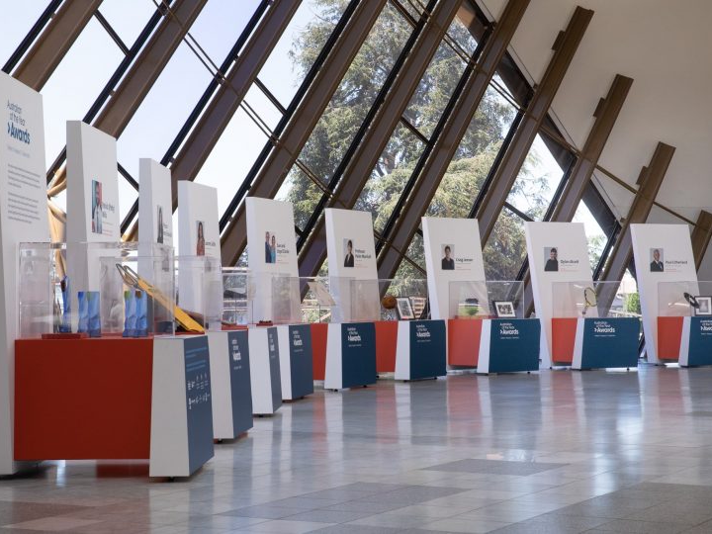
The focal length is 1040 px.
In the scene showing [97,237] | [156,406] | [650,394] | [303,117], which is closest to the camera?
[156,406]

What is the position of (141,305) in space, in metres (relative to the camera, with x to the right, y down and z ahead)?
(-1.40, 0.25, 6.80)

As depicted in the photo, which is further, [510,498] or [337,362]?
[337,362]

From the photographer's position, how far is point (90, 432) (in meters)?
6.82

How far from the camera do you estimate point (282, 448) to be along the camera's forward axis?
26.6 feet

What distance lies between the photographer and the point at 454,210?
64.7 ft

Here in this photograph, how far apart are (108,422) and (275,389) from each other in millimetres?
4116

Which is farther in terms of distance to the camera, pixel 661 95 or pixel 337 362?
pixel 661 95

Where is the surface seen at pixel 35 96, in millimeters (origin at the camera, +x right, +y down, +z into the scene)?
(-2268, -1205, 7344)

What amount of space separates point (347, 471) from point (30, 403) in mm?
2138

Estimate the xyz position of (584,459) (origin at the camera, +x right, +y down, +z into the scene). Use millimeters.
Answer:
(1596, 1341, 7273)

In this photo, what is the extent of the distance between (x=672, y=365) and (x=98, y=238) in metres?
14.4

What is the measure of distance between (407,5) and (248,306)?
9.53 meters

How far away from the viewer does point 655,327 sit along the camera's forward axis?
65.5 ft

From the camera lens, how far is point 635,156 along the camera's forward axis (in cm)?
2378

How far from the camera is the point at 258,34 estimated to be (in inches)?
595

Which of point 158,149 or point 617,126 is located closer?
point 158,149

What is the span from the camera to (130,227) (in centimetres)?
1260

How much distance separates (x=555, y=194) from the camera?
2226 cm

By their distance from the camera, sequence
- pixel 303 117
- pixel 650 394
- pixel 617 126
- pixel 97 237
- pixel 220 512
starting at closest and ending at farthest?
pixel 220 512, pixel 97 237, pixel 650 394, pixel 303 117, pixel 617 126

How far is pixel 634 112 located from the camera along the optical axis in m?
23.6

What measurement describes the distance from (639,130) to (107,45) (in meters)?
14.8

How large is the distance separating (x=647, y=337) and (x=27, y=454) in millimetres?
15370
